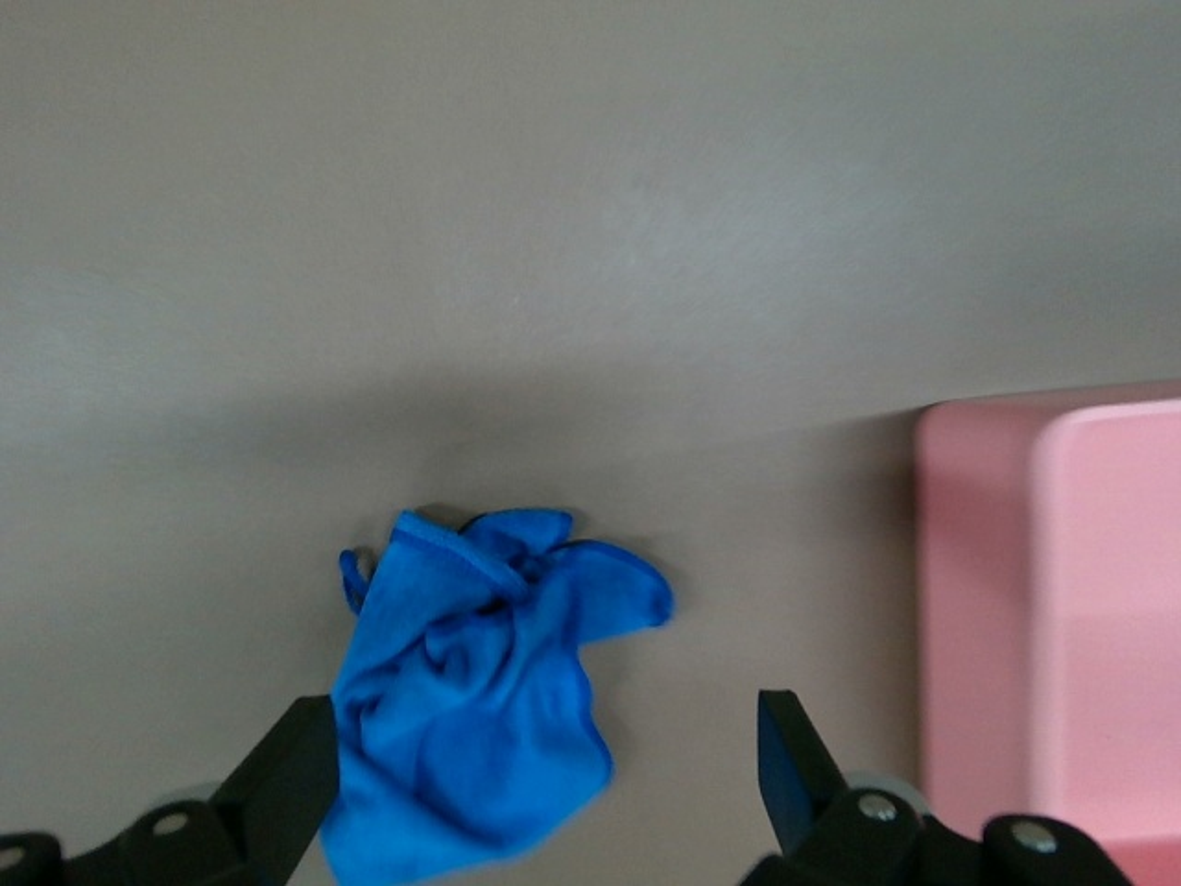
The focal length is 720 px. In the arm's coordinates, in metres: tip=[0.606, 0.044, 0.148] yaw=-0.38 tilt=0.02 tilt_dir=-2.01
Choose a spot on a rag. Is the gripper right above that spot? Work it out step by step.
Rag: pixel (482, 694)
Where the gripper would land: (564, 559)
Error right in the picture ≈ -0.029 m
Error up in the picture ≈ -0.042 m
Picture right, in the arm's axes = (cos(yaw), sin(yaw)) = (cos(-0.38), sin(-0.38)) = (0.929, -0.371)
Picture up, in the arm's axes = (-sin(yaw), cos(yaw)) = (0.371, 0.929)
Move = error right · picture right + error up · picture up = -0.029 · (0.929, -0.371) + (-0.042) · (0.371, 0.929) = (-0.043, -0.028) m
Goal = tip + move = (0.606, 0.044) + (-0.043, -0.028) = (0.563, 0.016) m
Distance to move = √((-0.043)² + (-0.028)²) = 0.051 m
Lined up (within 0.02 m)? 0.051 ≥ 0.02, so no
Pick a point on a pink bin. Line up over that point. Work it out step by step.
Pink bin: pixel (1052, 608)
Where the gripper would land: (564, 559)
Error right in the picture ≈ 0.154 m
Error up in the picture ≈ -0.001 m
Picture right, in the arm's axes = (cos(yaw), sin(yaw)) = (cos(-0.38), sin(-0.38)) = (0.929, -0.371)
Picture up, in the arm's axes = (-sin(yaw), cos(yaw)) = (0.371, 0.929)
Move = error right · picture right + error up · picture up = 0.154 · (0.929, -0.371) + (-0.001) · (0.371, 0.929) = (0.143, -0.058) m
Goal = tip + move = (0.606, 0.044) + (0.143, -0.058) = (0.749, -0.014) m
Distance to move = √(0.143² + (-0.058)²) = 0.154 m
Already lined up (within 0.02 m)? 0.154 ≥ 0.02, so no
